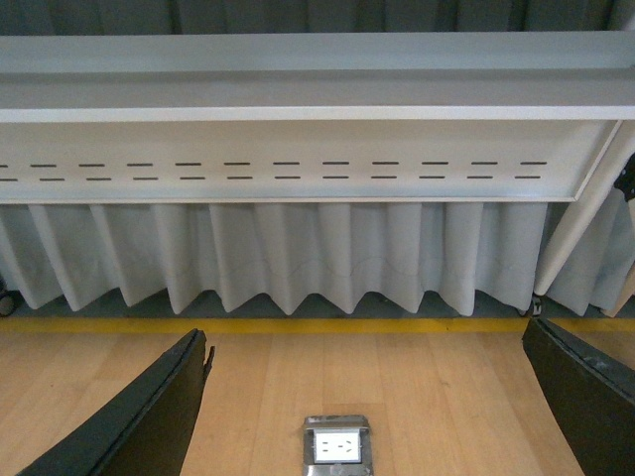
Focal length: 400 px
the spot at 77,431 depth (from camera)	6.6 cm
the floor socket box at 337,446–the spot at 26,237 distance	79.9 cm
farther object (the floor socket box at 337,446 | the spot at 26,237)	the spot at 26,237
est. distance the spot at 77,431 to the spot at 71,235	91.3 cm
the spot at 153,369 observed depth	8.1 cm
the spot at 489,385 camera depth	76.6 cm
